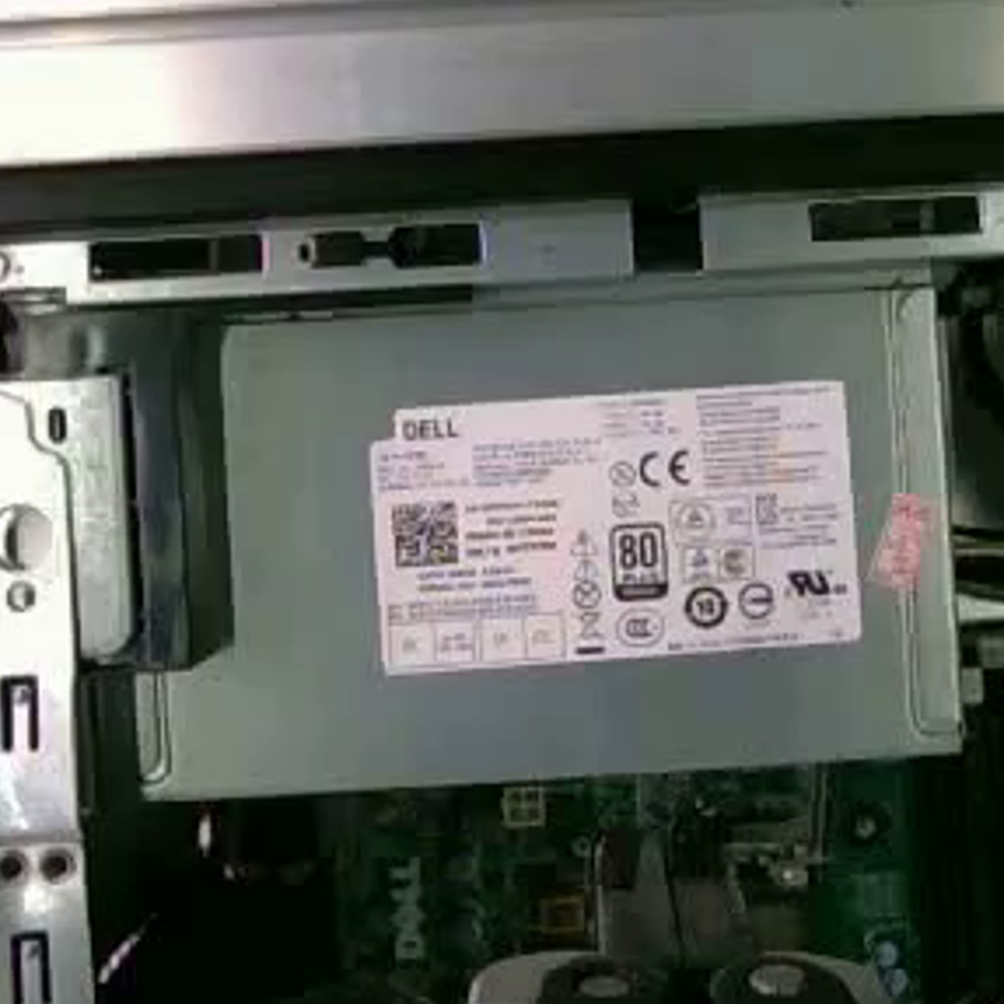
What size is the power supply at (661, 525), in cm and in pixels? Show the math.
True size: about 11.0 cm
Opposite edges: (232, 551), (913, 511)
Size in the image = sqrt((913 - 232)^2 + (551 - 511)^2) = 682 px
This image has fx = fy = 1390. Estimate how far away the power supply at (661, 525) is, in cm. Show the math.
Distance from the camera = focal length * true size / size in the image = 1390 * 11.0 / 682 = 22.4 cm
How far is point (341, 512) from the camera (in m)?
0.22
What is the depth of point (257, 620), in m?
0.22
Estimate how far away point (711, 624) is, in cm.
22.4
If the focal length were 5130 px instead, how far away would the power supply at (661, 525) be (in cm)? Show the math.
Distance from the camera = focal length * true size / size in the image = 5130 * 11.0 / 682 = 82.7 cm
